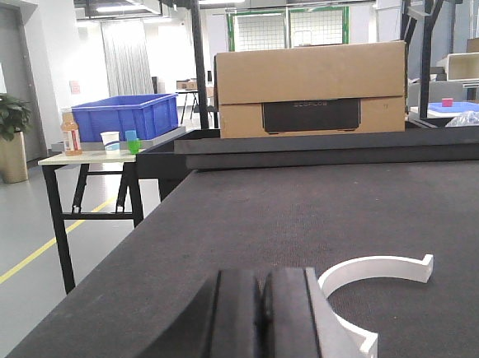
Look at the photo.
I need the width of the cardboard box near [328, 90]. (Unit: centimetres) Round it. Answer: 21 centimetres wide.
